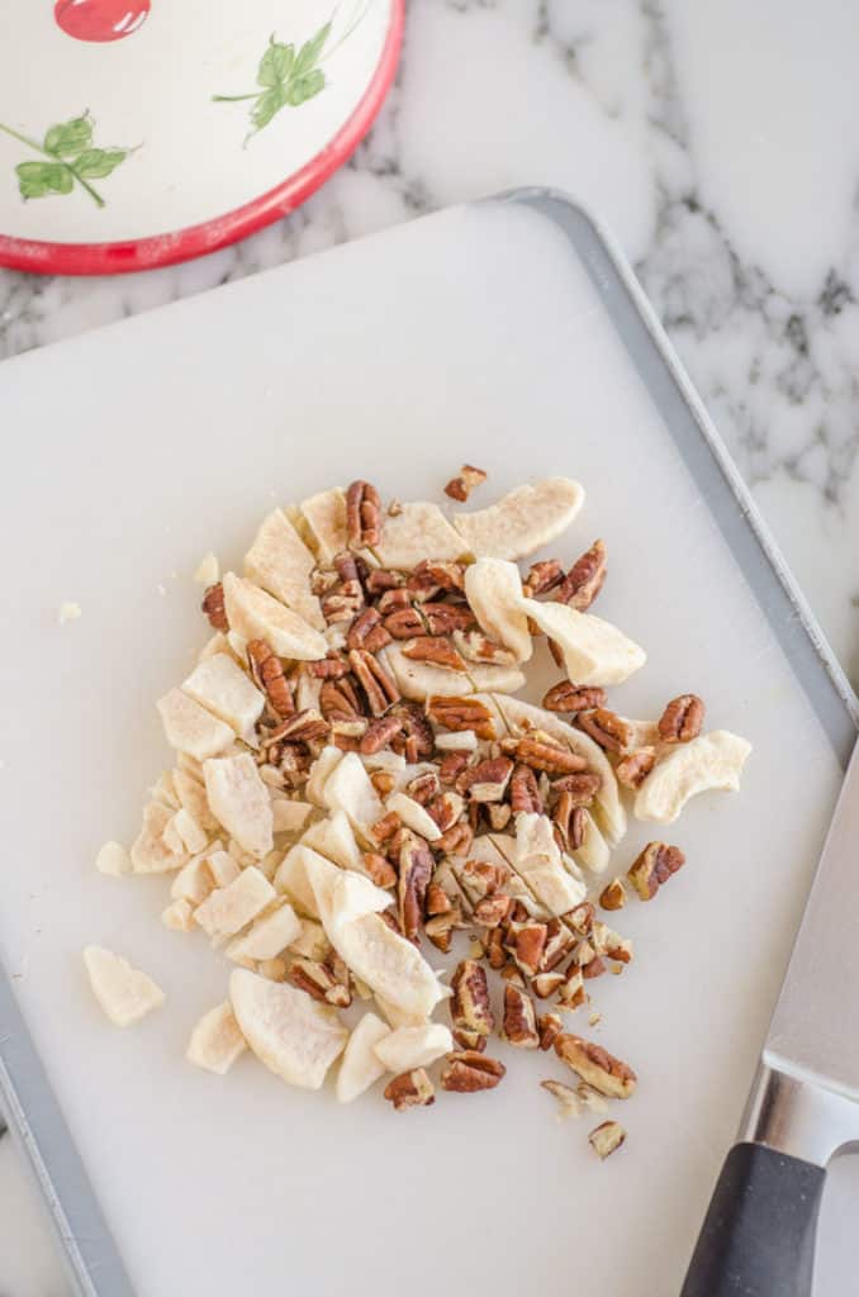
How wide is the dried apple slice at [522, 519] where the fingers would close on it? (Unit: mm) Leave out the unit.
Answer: 19
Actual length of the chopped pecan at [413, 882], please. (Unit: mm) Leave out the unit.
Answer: 29
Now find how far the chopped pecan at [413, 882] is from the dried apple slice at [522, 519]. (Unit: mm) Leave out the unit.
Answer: 118
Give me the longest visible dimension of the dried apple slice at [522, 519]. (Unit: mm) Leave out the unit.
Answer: 38
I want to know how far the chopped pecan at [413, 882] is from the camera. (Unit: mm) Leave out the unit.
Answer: 694
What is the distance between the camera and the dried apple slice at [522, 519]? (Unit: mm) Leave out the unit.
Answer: 742
